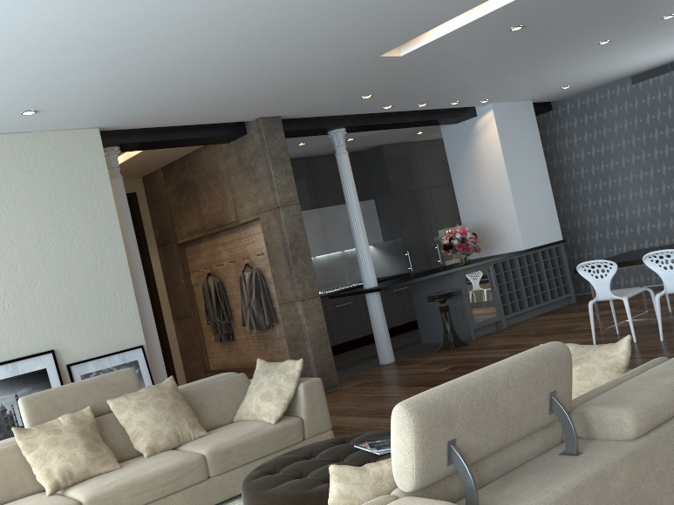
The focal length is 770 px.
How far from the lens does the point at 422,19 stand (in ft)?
19.1

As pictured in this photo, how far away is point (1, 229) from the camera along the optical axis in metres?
6.33

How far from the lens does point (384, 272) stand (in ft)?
41.8

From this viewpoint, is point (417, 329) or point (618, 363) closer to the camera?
point (618, 363)

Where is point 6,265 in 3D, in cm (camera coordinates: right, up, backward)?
(-271, -10, -632)

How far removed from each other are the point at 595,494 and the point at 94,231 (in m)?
5.45

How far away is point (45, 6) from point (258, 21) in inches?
56.4

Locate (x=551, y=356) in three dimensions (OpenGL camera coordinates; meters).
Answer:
(0.70, -0.34, -2.54)

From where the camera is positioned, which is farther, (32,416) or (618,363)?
(32,416)

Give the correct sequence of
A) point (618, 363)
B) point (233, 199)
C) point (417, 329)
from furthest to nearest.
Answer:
point (417, 329), point (233, 199), point (618, 363)

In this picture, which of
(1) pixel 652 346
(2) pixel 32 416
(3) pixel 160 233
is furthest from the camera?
(3) pixel 160 233

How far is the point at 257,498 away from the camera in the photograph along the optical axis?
3.69 m

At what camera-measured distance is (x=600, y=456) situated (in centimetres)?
244

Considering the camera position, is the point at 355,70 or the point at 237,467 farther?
the point at 355,70

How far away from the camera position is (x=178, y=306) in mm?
10185

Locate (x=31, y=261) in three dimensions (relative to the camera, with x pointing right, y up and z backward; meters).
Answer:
(-2.55, -0.08, -6.45)

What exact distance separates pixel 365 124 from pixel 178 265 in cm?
302

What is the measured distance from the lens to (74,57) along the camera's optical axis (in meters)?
4.96

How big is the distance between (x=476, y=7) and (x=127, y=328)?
4.04m

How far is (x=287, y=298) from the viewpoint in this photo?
27.1ft

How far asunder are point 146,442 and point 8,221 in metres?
2.54

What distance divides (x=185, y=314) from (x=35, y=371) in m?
3.81

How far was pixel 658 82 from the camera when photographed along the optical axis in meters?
10.6
